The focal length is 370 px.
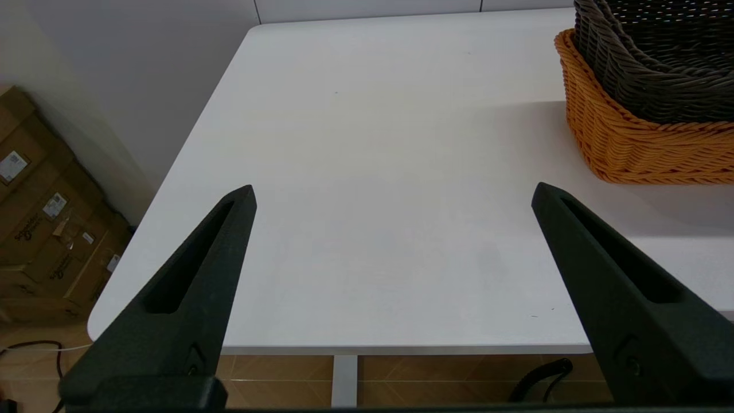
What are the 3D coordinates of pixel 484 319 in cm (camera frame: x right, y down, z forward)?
(8.6, 8.3, 28.6)

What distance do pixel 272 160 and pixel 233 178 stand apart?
1.88 inches

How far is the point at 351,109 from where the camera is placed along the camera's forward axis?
1.594 ft

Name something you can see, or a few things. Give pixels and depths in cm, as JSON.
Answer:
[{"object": "orange basket", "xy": [642, 143], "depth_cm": 31.9}]

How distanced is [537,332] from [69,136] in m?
1.155

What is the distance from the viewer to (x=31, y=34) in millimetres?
742

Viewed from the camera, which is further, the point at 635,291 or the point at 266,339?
the point at 266,339

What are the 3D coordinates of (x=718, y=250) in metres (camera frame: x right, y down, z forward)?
(0.300, 0.034, 0.319)

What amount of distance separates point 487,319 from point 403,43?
0.486 m

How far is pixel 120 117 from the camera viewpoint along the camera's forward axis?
883 millimetres

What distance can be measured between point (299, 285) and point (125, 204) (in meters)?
1.082

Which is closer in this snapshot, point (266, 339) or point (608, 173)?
point (266, 339)

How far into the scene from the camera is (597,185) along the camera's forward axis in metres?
0.377

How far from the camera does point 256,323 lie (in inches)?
11.46

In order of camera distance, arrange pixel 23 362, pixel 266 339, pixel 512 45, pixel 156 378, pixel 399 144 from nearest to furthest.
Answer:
1. pixel 156 378
2. pixel 266 339
3. pixel 399 144
4. pixel 512 45
5. pixel 23 362

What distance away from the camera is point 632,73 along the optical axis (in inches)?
12.01

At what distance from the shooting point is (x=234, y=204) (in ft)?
0.353

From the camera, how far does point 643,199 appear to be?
363 mm
